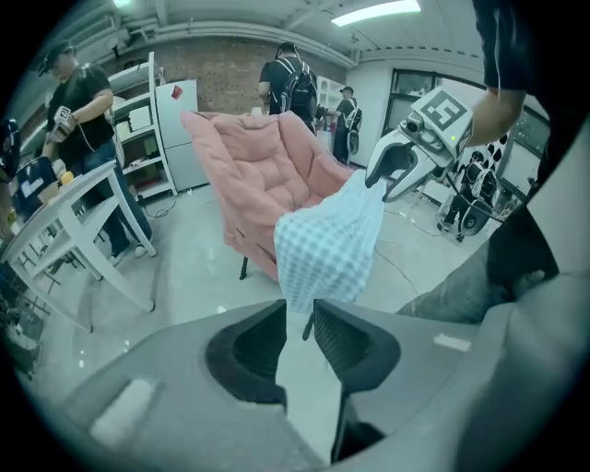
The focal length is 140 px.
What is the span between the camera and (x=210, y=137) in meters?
0.342

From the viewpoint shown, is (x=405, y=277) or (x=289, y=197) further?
(x=405, y=277)

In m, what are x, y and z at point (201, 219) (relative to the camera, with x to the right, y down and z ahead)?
(-0.981, -0.103, 1.273)

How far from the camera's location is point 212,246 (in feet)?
3.347

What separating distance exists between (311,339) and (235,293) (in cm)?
49.8

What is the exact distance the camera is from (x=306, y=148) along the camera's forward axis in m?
0.685

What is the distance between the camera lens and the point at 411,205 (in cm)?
185.1

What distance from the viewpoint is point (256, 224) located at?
329 millimetres

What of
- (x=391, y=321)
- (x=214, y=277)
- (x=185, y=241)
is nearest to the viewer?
(x=391, y=321)

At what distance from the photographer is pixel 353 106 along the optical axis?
2050mm

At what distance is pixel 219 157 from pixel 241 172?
0.568ft

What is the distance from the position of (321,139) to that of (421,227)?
2.454 m

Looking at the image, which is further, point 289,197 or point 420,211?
point 420,211

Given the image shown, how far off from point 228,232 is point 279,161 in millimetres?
427

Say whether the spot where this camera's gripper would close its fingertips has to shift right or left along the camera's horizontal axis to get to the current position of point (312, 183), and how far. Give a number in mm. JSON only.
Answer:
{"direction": "right", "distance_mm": 76}

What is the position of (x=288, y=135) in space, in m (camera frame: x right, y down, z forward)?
(-0.047, -0.518, 0.676)

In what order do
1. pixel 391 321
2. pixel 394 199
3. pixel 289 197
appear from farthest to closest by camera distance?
pixel 289 197 > pixel 394 199 > pixel 391 321

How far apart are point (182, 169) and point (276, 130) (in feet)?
5.969

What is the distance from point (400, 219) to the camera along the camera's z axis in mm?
1482

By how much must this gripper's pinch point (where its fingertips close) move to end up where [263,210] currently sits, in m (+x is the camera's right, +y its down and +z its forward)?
(-0.086, -0.098, 0.209)

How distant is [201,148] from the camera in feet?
1.053

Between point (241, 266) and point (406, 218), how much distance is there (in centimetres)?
194.0

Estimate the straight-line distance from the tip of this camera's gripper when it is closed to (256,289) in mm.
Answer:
787

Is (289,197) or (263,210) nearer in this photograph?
(263,210)

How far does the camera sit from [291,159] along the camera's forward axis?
711 millimetres

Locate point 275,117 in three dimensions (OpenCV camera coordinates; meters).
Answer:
(-0.116, -0.604, 0.625)

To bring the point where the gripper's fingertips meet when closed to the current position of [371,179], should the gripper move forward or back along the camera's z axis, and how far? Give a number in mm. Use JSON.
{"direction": "forward", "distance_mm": 100}
